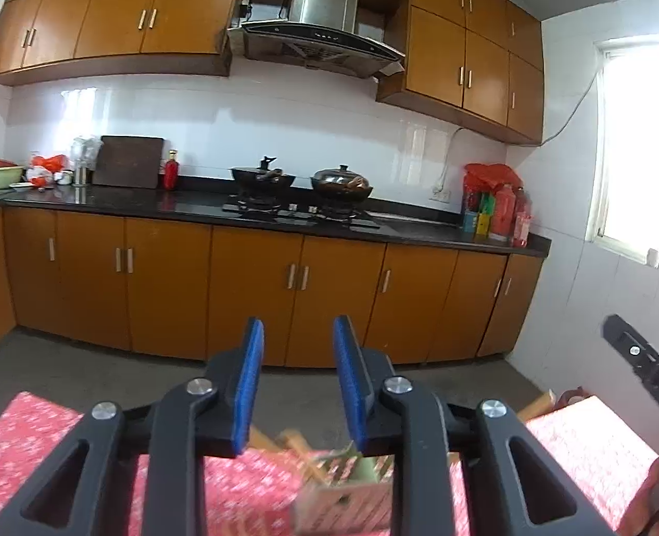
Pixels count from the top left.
1. Looking at this photo, what's the depth of pixel <420, 239>, in metres? Reply in plain English.
The distance between the camera and pixel <420, 239> comes out to 1.48 metres.
2. the depth at the steel extractor hood at <320, 28>, in metres? Reply in plain English.
Relative to the camera, the steel extractor hood at <320, 28> sits at a depth of 1.14 metres.
3. Given the gas hob at <300, 210> and pixel <483, 378>, return the one farther from the camera. Reply in plain English.
Of the gas hob at <300, 210> and pixel <483, 378>, the one sitting further away is pixel <483, 378>.
